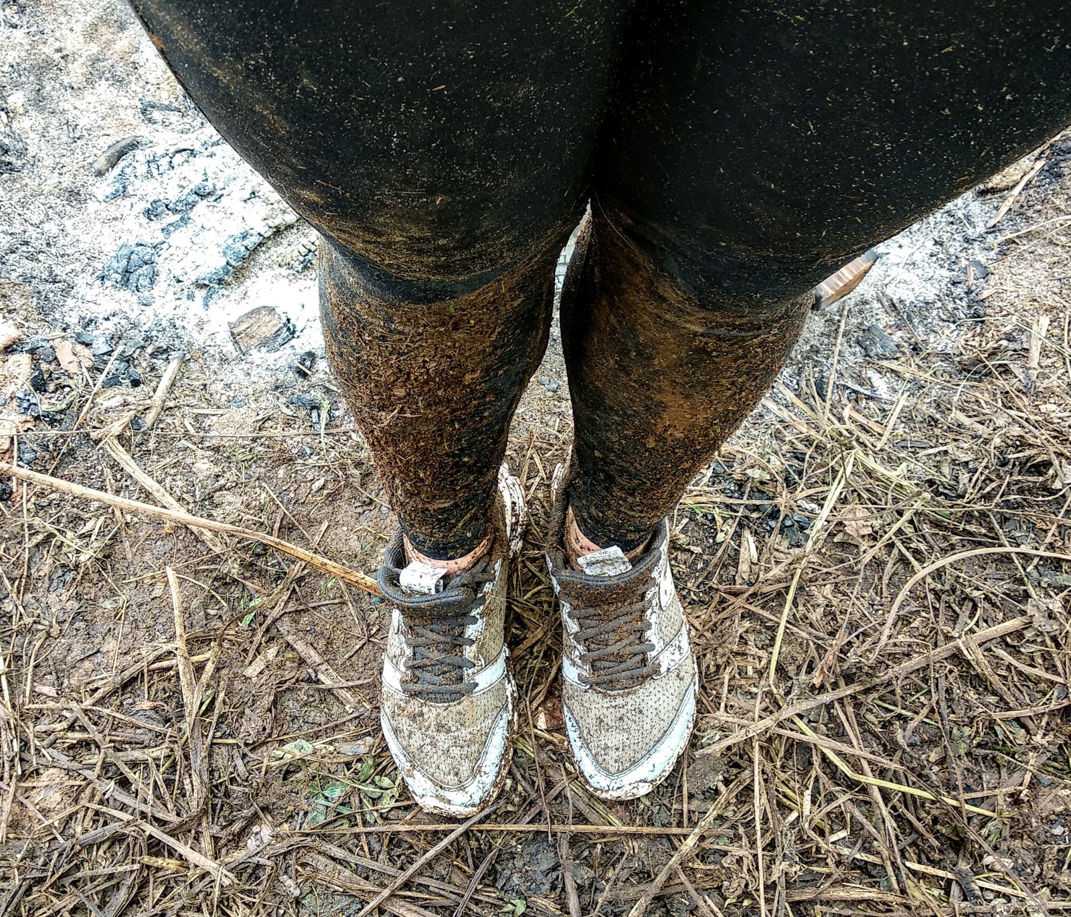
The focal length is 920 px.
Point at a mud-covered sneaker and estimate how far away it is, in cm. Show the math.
Position in the image: (453, 667)
Edges: (440, 812), (505, 465)
Size in the image = √((505 - 440)² + (812 - 465)²) = 353 px
Actual size ≈ 23.8 cm
Depth = focal length × actual size / size in the image = 920 × 23.8 / 353 = 62.0 cm
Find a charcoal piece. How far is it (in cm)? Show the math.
Position in the image: (262, 330)
Edges: (230, 333), (294, 326)
Size in the image = √((294 - 230)² + (333 - 326)²) = 64 px
Actual size ≈ 5.8 cm
Depth = focal length × actual size / size in the image = 920 × 5.8 / 64 = 83.4 cm
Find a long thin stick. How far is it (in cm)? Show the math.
Position in the image: (865, 687)
Edges: (699, 751), (1033, 619)
Size in the image = √((1033 - 699)² + (751 - 619)²) = 359 px
Actual size ≈ 26.8 cm
Depth = focal length × actual size / size in the image = 920 × 26.8 / 359 = 68.7 cm
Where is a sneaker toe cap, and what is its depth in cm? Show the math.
Position in the image: (631, 731)
Edges: (580, 767), (696, 685)
Size in the image = √((696 - 580)² + (767 - 685)²) = 142 px
Actual size ≈ 9.9 cm
Depth = focal length × actual size / size in the image = 920 × 9.9 / 142 = 64.1 cm
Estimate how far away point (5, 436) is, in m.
0.77
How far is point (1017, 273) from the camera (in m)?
0.88
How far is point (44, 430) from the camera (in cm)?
77.2
